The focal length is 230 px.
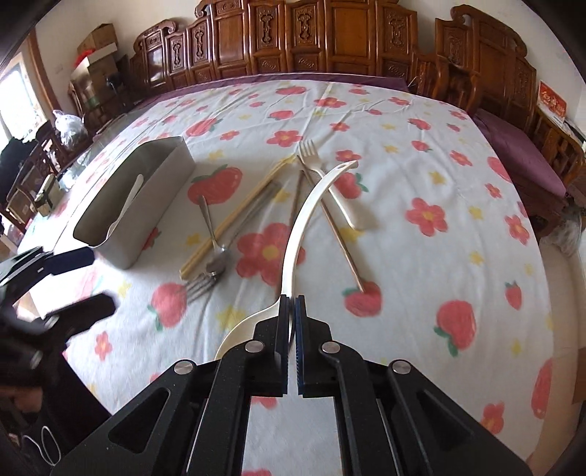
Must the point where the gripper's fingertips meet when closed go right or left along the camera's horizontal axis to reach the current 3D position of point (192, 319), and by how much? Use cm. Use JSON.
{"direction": "left", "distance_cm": 9.3}

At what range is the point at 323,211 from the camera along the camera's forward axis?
0.239m

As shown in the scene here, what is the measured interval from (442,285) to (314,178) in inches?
7.50

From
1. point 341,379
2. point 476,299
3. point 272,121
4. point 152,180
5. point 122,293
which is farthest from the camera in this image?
point 272,121

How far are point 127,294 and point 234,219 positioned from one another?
156 mm

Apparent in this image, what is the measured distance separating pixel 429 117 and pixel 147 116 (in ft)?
2.794

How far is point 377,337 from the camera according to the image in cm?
16.4

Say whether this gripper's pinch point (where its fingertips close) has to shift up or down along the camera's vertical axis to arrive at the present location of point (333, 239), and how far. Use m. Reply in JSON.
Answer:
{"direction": "up", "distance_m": 0.044}

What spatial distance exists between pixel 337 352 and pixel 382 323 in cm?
11.2

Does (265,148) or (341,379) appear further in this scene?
(265,148)

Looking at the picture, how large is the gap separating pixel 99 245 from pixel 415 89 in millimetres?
1162

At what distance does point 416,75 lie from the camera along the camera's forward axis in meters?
0.678

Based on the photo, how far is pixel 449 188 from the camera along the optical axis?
0.245 meters

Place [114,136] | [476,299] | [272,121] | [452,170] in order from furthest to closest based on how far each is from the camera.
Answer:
[114,136], [272,121], [452,170], [476,299]

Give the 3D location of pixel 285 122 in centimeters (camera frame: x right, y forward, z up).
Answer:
(-1.0, 36.3, 22.4)

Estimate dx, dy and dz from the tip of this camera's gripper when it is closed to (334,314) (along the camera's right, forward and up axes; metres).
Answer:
(0.034, 0.050, -0.020)

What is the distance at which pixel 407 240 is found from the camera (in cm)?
21.0

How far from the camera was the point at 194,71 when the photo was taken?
1.073m

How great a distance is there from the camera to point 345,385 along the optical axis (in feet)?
0.197

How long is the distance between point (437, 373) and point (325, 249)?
0.512 ft

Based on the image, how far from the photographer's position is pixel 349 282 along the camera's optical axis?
0.193 meters

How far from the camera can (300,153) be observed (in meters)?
0.294

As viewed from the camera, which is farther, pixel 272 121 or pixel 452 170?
pixel 272 121

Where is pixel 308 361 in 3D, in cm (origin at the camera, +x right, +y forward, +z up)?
(0.6, 7.6, -4.2)

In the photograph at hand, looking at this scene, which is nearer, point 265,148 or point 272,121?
point 265,148

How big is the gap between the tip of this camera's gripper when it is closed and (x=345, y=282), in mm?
79

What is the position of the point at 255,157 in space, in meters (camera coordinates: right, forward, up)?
(-0.053, 0.309, 0.130)
